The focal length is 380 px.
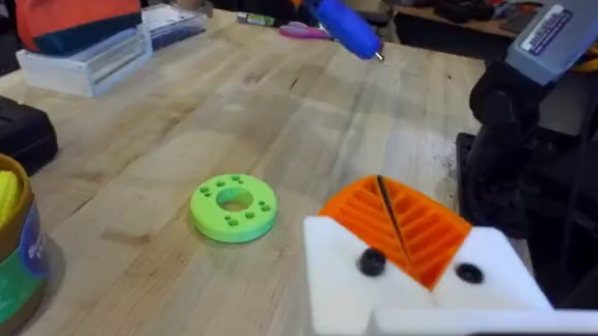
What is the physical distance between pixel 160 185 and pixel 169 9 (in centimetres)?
57.1

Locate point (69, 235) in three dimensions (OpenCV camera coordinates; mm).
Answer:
(-217, 64, 349)

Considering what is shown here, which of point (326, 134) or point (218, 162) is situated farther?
point (326, 134)

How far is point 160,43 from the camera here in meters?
0.738

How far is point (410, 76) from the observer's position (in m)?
0.761

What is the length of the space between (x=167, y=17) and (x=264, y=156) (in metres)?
0.488

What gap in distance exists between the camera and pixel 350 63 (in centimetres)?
78.5

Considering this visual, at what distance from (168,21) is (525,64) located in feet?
2.150

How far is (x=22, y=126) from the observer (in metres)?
0.385

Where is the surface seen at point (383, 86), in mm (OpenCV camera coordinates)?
(156, -150, 705)

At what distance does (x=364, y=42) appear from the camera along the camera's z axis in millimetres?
478

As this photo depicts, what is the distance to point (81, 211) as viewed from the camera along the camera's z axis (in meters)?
0.376

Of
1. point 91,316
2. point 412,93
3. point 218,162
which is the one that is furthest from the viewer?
point 412,93

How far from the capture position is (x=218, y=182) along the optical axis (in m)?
0.404

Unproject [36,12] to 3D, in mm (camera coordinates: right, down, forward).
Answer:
(-355, -210, 504)

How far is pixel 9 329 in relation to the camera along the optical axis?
261 millimetres

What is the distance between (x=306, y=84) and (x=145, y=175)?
0.350 metres

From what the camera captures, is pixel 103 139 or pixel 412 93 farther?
pixel 412 93

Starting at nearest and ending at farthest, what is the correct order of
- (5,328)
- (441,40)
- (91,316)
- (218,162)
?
(5,328)
(91,316)
(218,162)
(441,40)

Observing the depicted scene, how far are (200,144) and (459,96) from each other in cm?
48.3

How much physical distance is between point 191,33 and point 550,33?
2.200 feet

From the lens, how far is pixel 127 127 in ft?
1.669

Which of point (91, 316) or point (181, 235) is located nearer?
point (91, 316)
